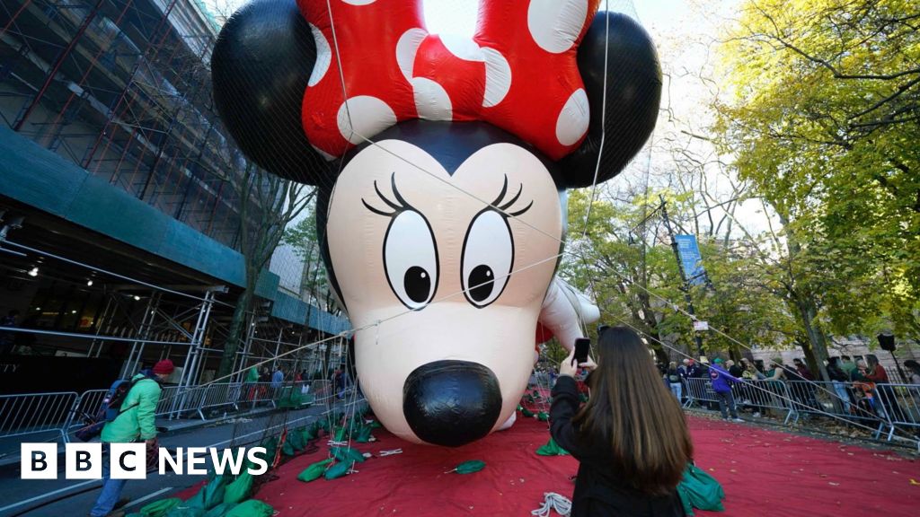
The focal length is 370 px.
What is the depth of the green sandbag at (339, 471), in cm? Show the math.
Edges: (323, 474), (354, 464)
Real span ≈ 31.6 cm
Apparent span = √((354 − 323)² + (474 − 464)²) = 33 px
Depth = focal length × real span ÷ apparent span = 370 × 31.6 ÷ 33 = 354.3 cm
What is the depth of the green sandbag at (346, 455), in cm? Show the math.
Edges: (332, 454), (365, 457)
Real span ≈ 37.5 cm
Apparent span = √((365 − 332)² + (457 − 454)²) = 33 px
Depth = focal length × real span ÷ apparent span = 370 × 37.5 ÷ 33 = 420.5 cm
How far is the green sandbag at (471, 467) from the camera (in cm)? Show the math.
Edges: (453, 469), (485, 464)
Real span ≈ 31.6 cm
Apparent span = √((485 − 453)² + (469 − 464)²) = 32 px
Depth = focal length × real span ÷ apparent span = 370 × 31.6 ÷ 32 = 365.4 cm
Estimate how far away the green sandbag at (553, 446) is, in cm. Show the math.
Edges: (535, 452), (568, 453)
Real span ≈ 36.6 cm
Apparent span = √((568 − 535)² + (453 − 452)²) = 33 px
Depth = focal length × real span ÷ apparent span = 370 × 36.6 ÷ 33 = 410.4 cm
